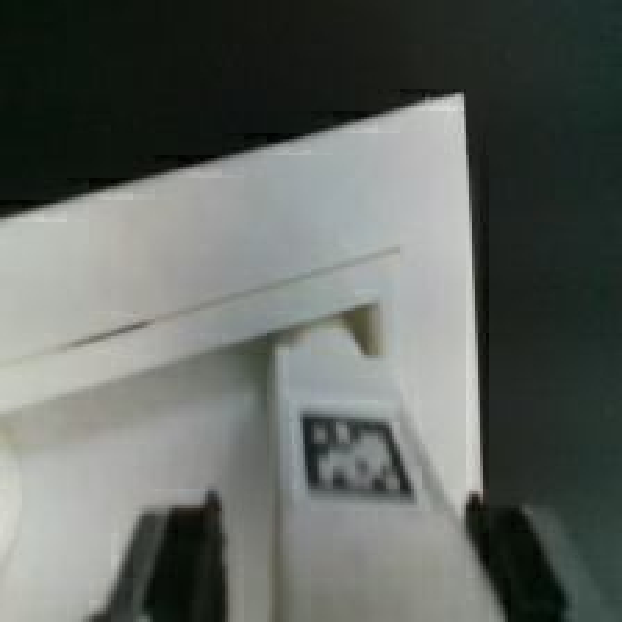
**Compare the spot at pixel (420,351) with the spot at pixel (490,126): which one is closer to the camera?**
spot at pixel (420,351)

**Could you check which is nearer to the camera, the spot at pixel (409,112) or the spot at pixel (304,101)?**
spot at pixel (409,112)

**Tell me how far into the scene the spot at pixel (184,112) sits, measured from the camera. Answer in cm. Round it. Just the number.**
14

